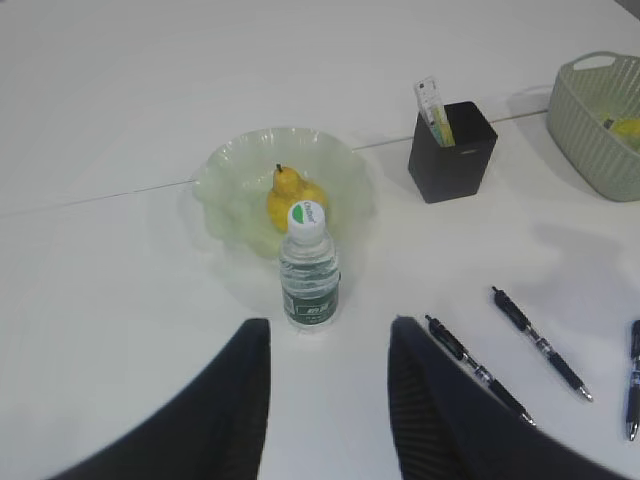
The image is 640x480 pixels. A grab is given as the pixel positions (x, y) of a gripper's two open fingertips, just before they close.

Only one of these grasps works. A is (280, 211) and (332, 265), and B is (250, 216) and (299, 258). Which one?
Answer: A

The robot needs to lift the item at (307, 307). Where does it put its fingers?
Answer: [[270, 244], [345, 241]]

